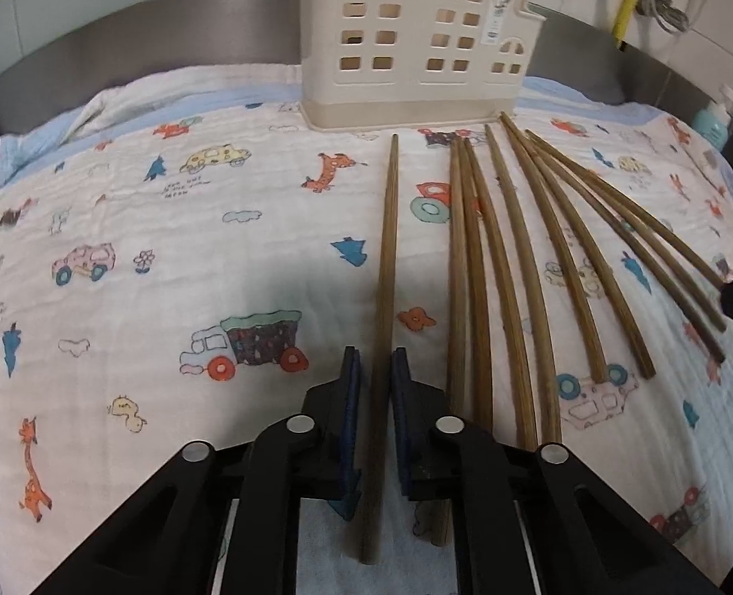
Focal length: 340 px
Question: does the printed cloth at [150, 223] exceed 40 cm in distance from the camera
Return a boolean.
Answer: False

Question: Please tell me whether pixel [219, 373] or pixel [597, 240] is farther from the camera.
Answer: pixel [597, 240]

Question: How far back from the lens is the cream house-shaped utensil holder at [417, 25]? Measure in centimeters.
Answer: 16.6

Question: How far do you reckon the cream house-shaped utensil holder at [417, 25] is from the printed cloth at [150, 223]? Measure in centimeters.
Answer: 20.6

Question: Which one is closer to the lens, pixel [502, 125] or pixel [410, 201], in this image?
Answer: pixel [410, 201]

Question: What distance separates pixel [132, 435] from the camera? Measure in centimeters.
Answer: 10.3

